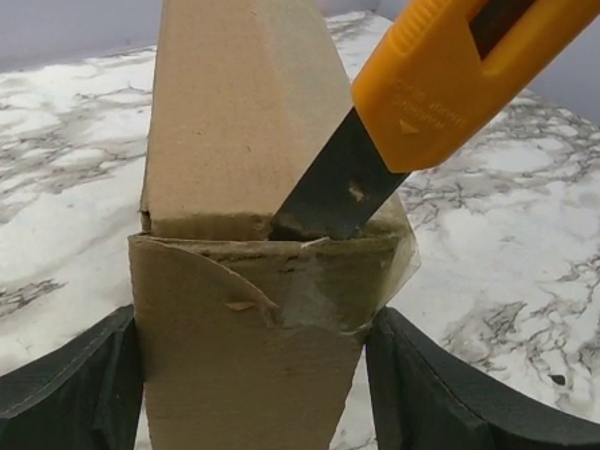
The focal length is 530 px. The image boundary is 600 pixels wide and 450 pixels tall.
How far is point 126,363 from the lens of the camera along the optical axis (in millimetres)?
120

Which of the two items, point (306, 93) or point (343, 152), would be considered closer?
point (343, 152)

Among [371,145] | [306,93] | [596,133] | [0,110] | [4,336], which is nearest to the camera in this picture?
[371,145]

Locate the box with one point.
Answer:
(237, 87)

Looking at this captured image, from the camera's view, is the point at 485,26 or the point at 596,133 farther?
the point at 596,133

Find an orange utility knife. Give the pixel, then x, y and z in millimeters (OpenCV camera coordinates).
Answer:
(477, 35), at (25, -27, 77)

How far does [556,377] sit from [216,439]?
238 millimetres

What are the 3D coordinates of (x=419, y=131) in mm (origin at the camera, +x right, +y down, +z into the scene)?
(20, -16, 91)

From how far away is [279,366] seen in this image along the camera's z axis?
0.464 ft

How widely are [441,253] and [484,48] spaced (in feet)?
1.075

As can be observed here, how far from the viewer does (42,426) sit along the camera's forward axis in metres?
0.077

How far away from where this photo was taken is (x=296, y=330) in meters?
0.133

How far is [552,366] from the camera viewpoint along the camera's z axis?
1.057ft

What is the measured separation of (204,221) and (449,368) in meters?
0.060

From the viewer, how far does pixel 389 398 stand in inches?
4.52

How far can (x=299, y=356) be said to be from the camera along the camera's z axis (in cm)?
14.0

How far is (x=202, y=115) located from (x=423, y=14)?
84 mm

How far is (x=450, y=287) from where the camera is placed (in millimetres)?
366

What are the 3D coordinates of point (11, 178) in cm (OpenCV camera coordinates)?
(-22.9, -3.7, 40.9)
